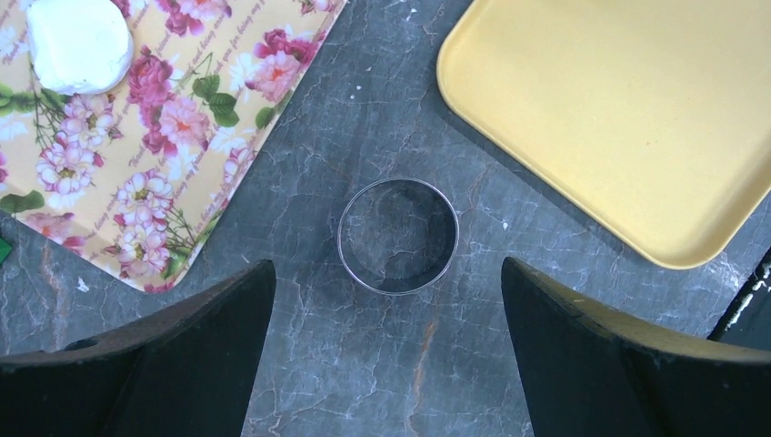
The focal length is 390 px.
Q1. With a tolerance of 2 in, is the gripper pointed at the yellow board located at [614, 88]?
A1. No.

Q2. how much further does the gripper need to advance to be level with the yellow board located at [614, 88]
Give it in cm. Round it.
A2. About 15 cm.

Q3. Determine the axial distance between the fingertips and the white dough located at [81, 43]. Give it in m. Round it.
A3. About 0.15 m.

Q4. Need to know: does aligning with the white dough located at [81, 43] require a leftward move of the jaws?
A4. Yes.

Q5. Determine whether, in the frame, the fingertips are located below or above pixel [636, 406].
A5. Above.

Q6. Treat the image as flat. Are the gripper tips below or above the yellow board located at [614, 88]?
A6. Below.

